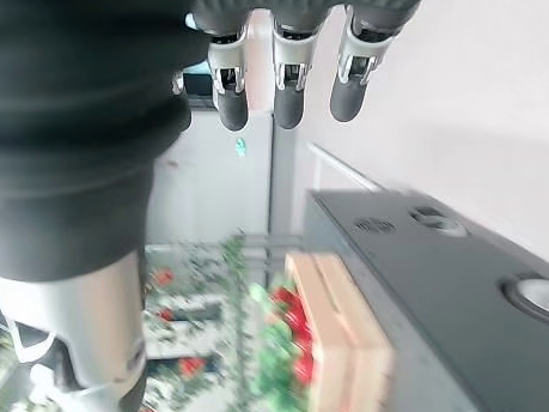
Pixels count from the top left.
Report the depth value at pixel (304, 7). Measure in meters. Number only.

0.093

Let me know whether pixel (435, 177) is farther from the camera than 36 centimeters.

Yes.

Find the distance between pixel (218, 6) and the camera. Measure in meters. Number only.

0.093

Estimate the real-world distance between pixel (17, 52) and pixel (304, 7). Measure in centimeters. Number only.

6.8

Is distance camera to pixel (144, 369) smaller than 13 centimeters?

Yes.

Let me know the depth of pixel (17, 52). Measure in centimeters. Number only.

4.4

